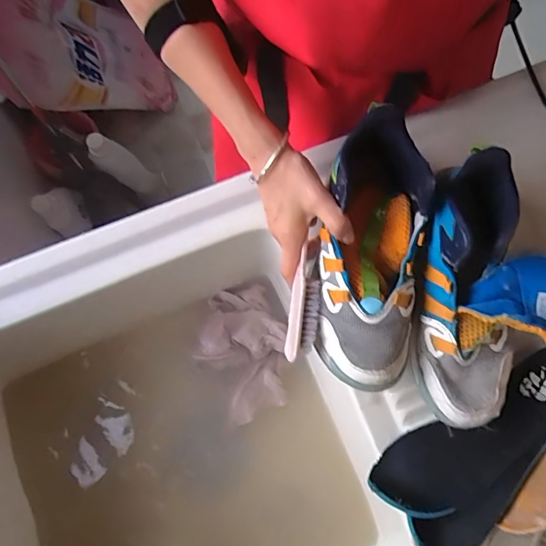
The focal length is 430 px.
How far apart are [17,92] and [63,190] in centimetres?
27.6

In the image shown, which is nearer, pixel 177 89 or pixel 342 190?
pixel 342 190

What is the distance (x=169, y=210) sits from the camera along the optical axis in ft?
1.590

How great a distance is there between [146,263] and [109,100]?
1.204 metres

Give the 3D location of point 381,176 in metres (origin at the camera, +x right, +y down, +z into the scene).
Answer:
(0.102, -0.091, 0.400)

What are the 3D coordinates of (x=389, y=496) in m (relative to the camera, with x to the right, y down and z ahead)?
(0.109, 0.208, 0.398)

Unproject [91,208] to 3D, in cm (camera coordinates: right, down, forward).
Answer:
(-55.0, -19.7, 135.8)

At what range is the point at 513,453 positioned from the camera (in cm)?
39.1

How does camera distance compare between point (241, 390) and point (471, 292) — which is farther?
point (241, 390)

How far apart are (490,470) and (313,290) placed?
23.7 centimetres

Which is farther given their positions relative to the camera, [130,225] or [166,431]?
[166,431]

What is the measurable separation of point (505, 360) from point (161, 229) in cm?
37.1

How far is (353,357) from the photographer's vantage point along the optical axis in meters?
0.369

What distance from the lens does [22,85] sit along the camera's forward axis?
122.9 cm

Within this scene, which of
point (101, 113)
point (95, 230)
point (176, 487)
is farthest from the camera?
point (101, 113)

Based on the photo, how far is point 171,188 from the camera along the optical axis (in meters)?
1.521

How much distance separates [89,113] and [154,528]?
1.307 m

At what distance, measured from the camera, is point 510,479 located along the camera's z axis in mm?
380

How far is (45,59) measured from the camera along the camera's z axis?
129.1 cm

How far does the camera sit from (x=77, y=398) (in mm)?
611

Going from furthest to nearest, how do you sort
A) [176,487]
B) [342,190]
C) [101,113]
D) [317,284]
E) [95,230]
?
[101,113]
[176,487]
[95,230]
[317,284]
[342,190]

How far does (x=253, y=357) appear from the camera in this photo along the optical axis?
0.596 metres

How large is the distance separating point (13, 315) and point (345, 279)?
35.0 centimetres
